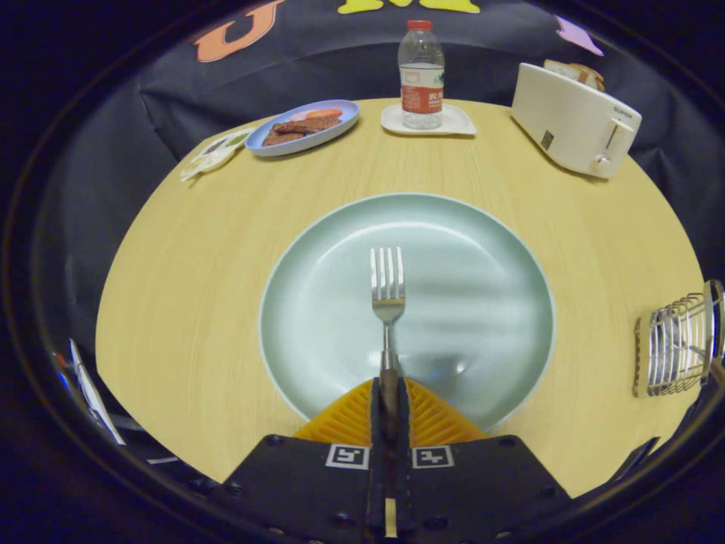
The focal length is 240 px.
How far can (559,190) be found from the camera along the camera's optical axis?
0.208m

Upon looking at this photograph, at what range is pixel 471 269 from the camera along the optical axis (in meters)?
0.174

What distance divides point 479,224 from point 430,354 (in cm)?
12.2

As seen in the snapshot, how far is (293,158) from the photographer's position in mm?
319

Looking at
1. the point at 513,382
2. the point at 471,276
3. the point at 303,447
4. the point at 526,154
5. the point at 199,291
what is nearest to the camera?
the point at 303,447

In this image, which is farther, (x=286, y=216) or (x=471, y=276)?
(x=286, y=216)

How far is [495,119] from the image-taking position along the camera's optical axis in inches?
12.10

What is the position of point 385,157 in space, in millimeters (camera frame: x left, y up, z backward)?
(-25, 168, -278)

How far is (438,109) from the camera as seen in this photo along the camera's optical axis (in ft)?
0.884

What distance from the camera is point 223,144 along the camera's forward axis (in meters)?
0.388

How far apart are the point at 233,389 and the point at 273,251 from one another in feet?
0.493

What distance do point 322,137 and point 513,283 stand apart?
32.4 centimetres

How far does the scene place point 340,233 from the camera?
0.202 m

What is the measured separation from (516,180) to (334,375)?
0.968 feet

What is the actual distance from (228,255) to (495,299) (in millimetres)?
259

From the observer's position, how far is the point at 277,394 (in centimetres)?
15.6

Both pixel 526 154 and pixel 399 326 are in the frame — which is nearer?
pixel 399 326

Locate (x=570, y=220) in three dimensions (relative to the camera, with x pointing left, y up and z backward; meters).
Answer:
(-0.221, 0.068, -0.185)

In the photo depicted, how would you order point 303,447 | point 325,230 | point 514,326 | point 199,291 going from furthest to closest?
point 199,291
point 325,230
point 514,326
point 303,447

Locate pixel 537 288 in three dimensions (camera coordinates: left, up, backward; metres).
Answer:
(-0.124, -0.013, -0.141)

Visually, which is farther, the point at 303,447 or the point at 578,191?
the point at 578,191

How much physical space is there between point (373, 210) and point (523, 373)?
18.6cm

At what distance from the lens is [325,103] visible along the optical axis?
378 millimetres
